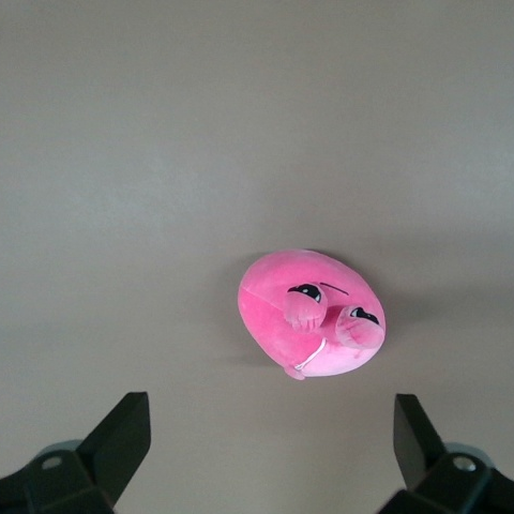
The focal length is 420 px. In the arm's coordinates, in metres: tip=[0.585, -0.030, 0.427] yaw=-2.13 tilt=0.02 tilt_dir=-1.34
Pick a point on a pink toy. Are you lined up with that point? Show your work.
Pink toy: pixel (310, 310)
Where the gripper would land: (284, 307)
Gap right in the image ≈ 0.026 m
Gap up in the image ≈ -0.002 m
Image right, in the arm's axes = (cos(yaw), sin(yaw)) = (cos(-2.13), sin(-2.13)) = (-0.531, -0.848)
Image up, in the arm's axes = (-sin(yaw), cos(yaw)) = (0.848, -0.531)
Move = gap right × image right + gap up × image up = 0.026 × (-0.531, -0.848) + (-0.002) × (0.848, -0.531) = (-0.016, -0.021) m
Goal = tip + move = (0.585, -0.030) + (-0.016, -0.021) = (0.569, -0.051) m
Length of the move = √((-0.016)² + (-0.021)²) = 0.026 m
Lined up (within 0.02 m)? 0.026 ≥ 0.02, so no
